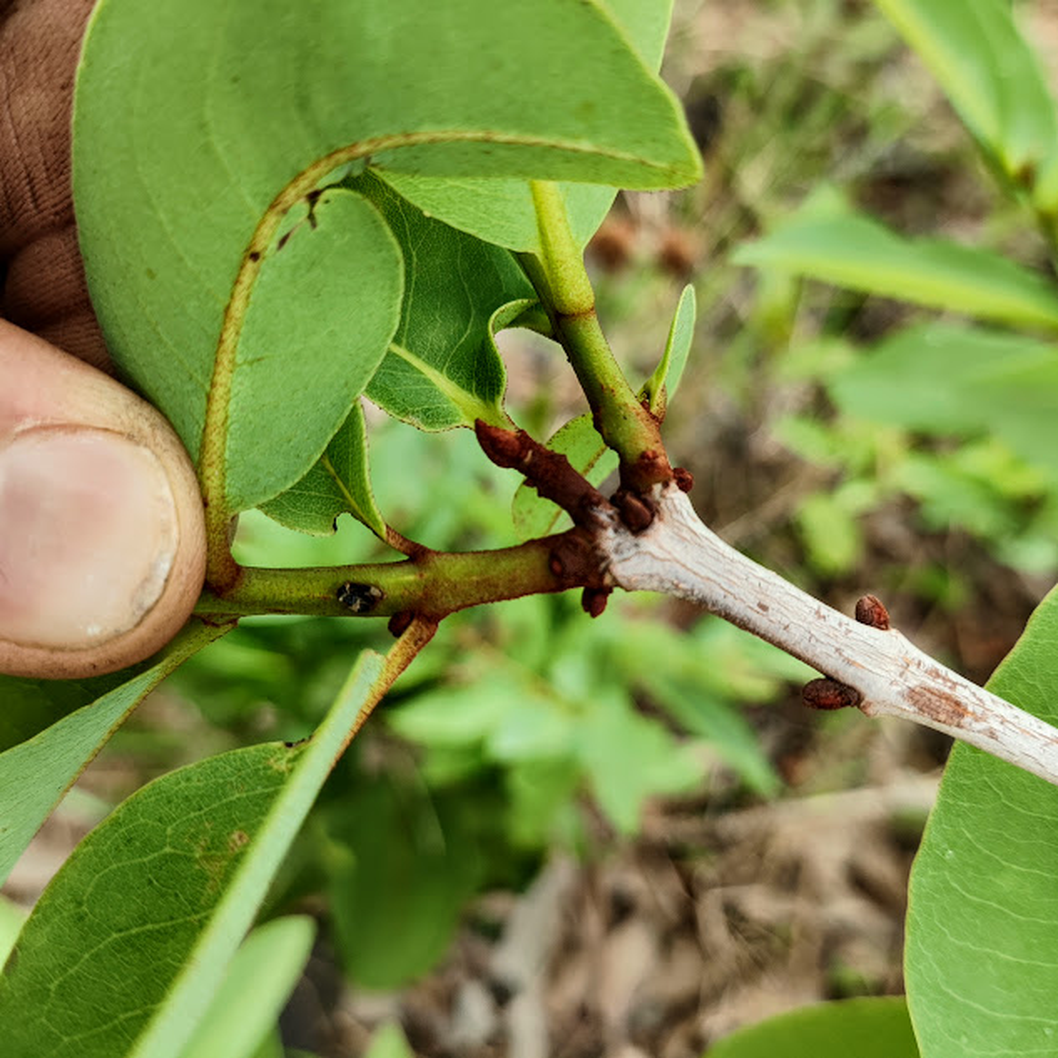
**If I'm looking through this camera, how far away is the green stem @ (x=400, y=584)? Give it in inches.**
3.7in

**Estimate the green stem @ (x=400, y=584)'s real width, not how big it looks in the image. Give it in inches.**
0.1in

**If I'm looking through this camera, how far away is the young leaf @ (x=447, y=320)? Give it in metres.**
0.100m

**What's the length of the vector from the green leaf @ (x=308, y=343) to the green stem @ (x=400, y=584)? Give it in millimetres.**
16mm

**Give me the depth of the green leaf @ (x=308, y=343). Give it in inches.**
3.4in

